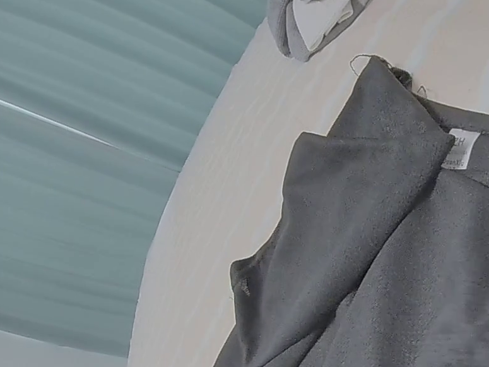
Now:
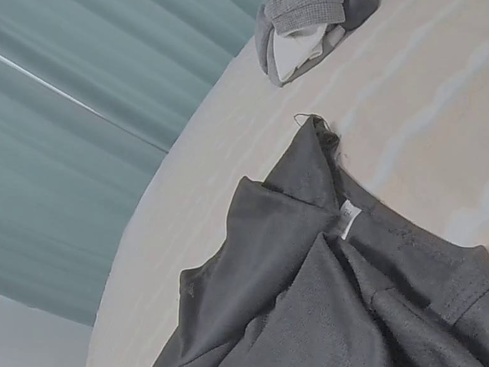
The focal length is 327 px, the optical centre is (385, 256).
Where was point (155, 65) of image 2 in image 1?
[156, 85]
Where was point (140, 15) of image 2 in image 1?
[133, 37]
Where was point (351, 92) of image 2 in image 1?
[411, 31]
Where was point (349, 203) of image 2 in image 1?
[458, 129]
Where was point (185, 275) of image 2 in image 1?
[236, 267]
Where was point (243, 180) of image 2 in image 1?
[302, 137]
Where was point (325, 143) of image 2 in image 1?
[400, 79]
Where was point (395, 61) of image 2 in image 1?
out of view
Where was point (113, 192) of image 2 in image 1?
[131, 220]
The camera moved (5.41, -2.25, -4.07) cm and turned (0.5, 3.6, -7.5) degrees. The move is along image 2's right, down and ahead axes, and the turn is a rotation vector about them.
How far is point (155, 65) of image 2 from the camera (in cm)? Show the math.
Match in image 1: (156, 85)
Lens distortion: too large to triangulate
Depth ≈ 117.8 cm
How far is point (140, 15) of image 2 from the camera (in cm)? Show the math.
Match in image 1: (133, 37)
Lens distortion: too large to triangulate
Depth ≈ 100.3 cm
